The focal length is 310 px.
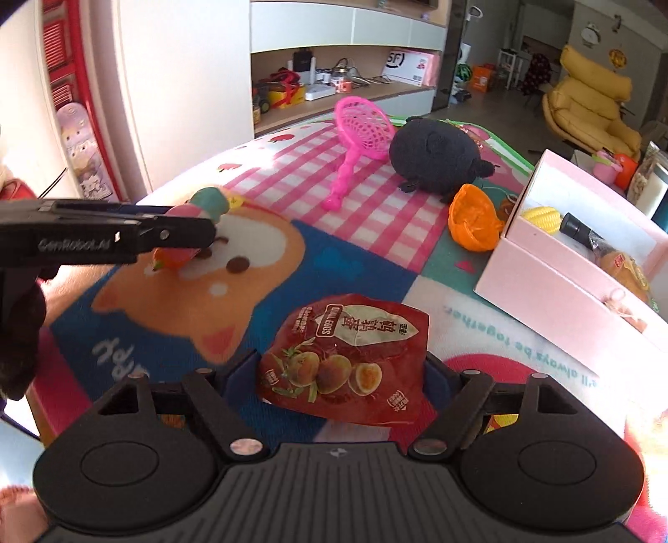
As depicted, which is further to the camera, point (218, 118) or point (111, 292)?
point (218, 118)

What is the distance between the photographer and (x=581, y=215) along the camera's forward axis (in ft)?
0.861

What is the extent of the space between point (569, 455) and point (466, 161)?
0.831 feet

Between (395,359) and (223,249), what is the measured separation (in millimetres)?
152

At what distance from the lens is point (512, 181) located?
1.085ft

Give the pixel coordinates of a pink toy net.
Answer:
(358, 141)

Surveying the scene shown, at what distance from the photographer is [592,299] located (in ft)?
0.455

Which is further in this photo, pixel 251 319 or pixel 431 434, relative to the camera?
pixel 251 319

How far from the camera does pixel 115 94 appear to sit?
59.3cm

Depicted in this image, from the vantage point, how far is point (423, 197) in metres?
0.280

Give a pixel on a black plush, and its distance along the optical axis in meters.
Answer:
(434,158), 0.245 meters

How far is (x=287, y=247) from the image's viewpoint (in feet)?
0.729

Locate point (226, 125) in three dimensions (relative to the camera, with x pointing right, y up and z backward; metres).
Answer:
(-0.376, 0.524, -0.910)

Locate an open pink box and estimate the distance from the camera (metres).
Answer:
(555,267), 0.150 metres

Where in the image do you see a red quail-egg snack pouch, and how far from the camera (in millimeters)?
(346,355), 121 millimeters

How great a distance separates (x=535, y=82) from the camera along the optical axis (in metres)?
2.729

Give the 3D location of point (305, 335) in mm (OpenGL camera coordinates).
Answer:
(-13, -22, -124)

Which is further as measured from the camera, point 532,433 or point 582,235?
point 582,235

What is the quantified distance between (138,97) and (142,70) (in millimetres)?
78

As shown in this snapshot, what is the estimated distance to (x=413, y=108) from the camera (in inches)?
74.05

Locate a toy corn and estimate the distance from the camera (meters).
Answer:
[540, 217], 0.229 meters
